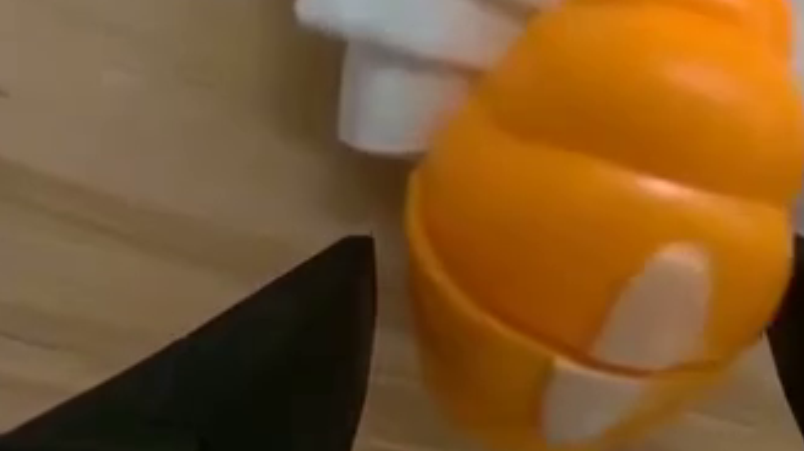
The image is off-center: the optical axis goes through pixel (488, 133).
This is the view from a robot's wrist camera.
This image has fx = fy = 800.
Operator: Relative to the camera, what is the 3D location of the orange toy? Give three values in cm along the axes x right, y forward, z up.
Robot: [1.0, 7.7, -0.6]
